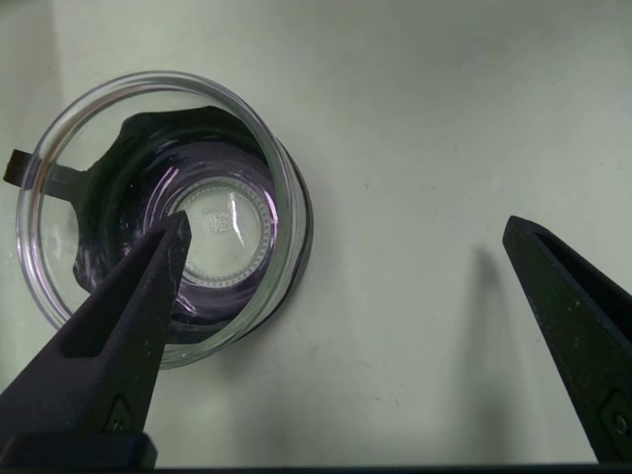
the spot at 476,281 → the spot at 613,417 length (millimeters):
67
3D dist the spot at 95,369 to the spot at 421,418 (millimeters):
107
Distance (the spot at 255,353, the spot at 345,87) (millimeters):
101
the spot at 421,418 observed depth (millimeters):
140
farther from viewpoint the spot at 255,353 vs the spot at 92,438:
spot at 255,353
